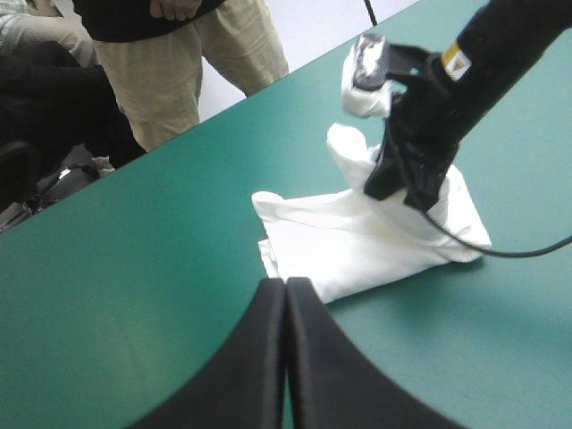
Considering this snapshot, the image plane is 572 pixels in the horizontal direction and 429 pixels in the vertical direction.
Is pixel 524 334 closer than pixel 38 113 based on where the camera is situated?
Yes

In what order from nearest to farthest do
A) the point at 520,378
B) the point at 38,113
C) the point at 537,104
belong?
the point at 520,378 → the point at 537,104 → the point at 38,113

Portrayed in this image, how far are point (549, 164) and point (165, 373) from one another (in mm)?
525

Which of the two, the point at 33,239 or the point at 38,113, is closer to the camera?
the point at 33,239

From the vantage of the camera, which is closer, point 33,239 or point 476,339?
point 476,339

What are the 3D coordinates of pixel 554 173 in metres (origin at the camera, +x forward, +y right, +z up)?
(0.537, 0.327, 0.022)

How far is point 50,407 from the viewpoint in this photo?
0.54 m

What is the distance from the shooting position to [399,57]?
0.38m

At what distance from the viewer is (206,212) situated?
64.6 cm

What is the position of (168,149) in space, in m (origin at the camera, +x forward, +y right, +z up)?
(0.745, -0.192, 0.072)

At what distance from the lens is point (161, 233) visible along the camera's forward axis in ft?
2.11

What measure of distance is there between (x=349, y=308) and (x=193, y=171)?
335 millimetres

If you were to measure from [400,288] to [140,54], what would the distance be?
62.5 centimetres

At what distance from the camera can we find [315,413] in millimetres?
61

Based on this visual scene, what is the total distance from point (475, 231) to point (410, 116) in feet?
0.60

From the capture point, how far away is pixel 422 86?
0.37 metres

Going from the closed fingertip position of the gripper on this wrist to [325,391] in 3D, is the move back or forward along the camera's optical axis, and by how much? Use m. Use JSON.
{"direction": "back", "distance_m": 0.053}

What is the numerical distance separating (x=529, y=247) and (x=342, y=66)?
41.3 cm

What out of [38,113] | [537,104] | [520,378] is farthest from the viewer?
[38,113]

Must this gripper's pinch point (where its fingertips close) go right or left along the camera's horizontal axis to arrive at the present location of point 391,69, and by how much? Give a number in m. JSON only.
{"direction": "right", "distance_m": 0.091}

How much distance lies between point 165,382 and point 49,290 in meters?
0.25

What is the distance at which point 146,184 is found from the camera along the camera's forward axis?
711 mm

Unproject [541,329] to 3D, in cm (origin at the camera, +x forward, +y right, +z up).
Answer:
(44.9, 26.0, -13.8)

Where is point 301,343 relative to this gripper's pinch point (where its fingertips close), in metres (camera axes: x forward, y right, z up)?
(-0.036, 0.002, 0.003)

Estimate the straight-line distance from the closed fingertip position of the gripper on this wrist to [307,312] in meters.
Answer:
0.03

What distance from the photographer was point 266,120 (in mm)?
724

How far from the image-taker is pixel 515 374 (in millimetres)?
432
